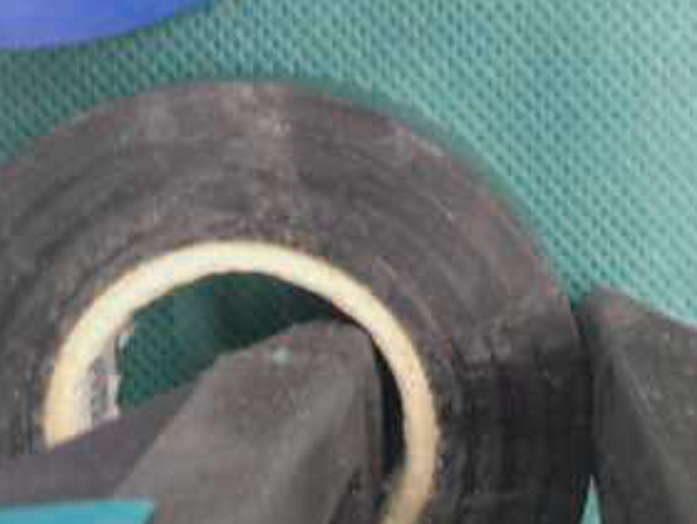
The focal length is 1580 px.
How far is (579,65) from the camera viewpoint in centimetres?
15.5

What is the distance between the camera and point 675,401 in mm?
111

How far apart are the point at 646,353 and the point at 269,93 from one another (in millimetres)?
38

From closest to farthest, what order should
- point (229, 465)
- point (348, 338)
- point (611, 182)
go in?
point (229, 465), point (348, 338), point (611, 182)

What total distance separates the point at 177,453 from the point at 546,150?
0.068 metres

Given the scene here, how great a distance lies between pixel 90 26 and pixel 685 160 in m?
0.060

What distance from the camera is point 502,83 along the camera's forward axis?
15.6 centimetres

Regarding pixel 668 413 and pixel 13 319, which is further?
pixel 13 319

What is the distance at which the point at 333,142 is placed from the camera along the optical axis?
13.2 cm

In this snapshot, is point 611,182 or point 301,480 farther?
point 611,182

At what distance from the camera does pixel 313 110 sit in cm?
13.2

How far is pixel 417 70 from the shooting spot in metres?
0.156

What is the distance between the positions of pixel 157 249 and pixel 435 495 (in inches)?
1.27

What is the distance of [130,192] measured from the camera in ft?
0.440

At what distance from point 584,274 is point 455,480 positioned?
0.102 feet

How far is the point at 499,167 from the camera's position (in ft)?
0.517

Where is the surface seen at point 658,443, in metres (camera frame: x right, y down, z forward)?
(0.020, 0.012, 0.102)

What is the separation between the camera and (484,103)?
15.6 cm

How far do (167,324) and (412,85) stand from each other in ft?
0.112

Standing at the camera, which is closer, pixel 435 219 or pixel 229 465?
pixel 229 465

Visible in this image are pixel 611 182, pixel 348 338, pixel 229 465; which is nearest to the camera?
pixel 229 465

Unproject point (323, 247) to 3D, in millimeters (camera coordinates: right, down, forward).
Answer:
(-2, -1, 134)

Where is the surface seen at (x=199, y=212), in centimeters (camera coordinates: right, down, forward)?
(-1.2, -0.4, 13.4)
